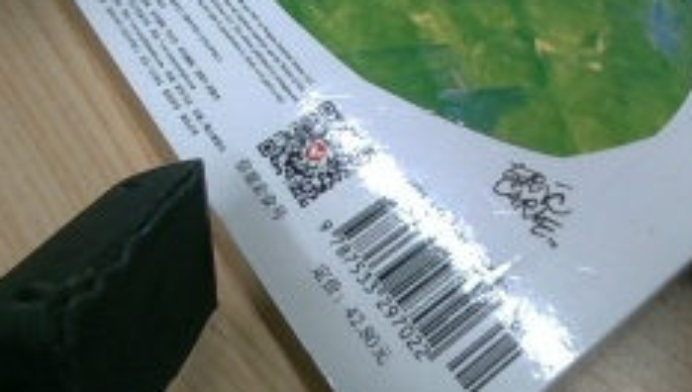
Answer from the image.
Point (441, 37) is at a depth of 10 cm.
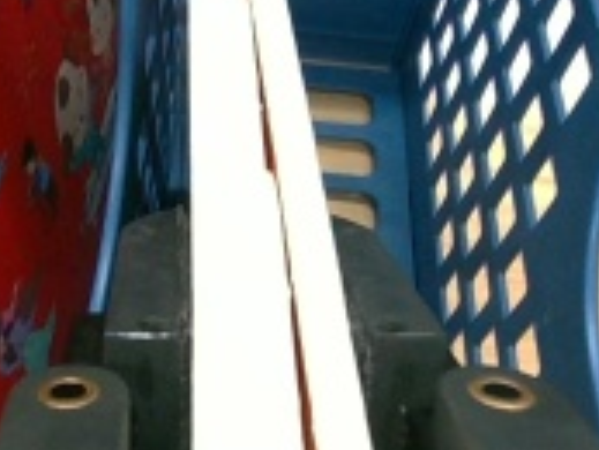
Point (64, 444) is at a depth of 6 cm.
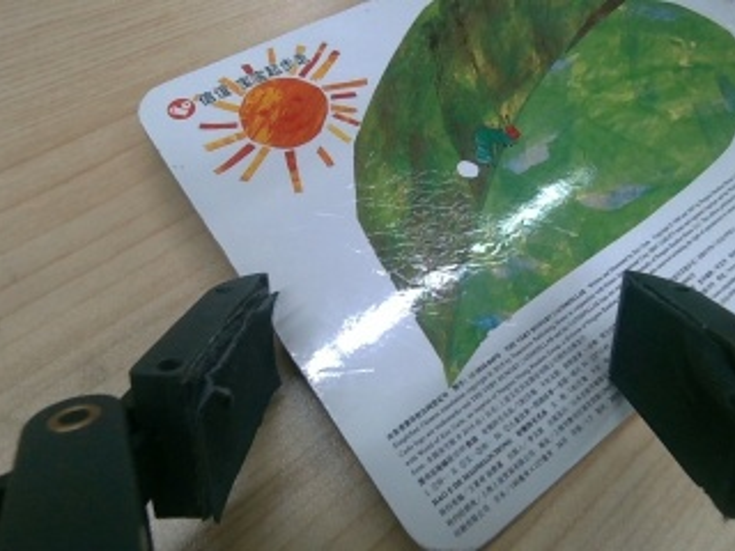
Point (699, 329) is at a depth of 7 cm.
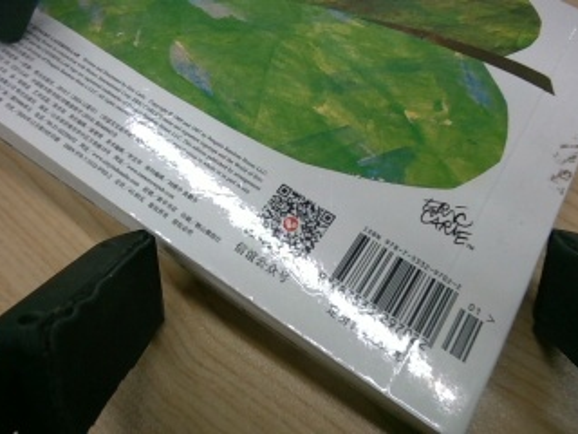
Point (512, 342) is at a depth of 9 cm.
